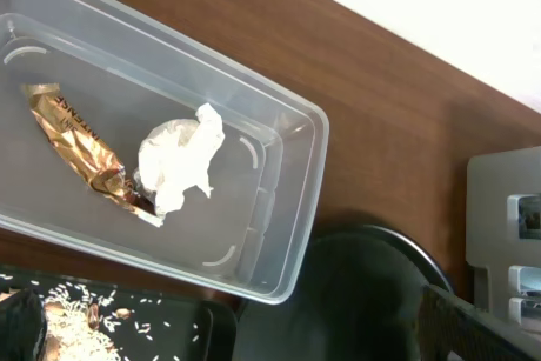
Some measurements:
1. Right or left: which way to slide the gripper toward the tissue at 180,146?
Left.
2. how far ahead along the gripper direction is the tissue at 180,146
Around 26.5 centimeters.
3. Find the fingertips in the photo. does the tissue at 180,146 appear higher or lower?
Higher.
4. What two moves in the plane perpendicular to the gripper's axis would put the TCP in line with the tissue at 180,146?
4.9 centimeters to the left, then 6.5 centimeters down.
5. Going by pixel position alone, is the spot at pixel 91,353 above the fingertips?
No.
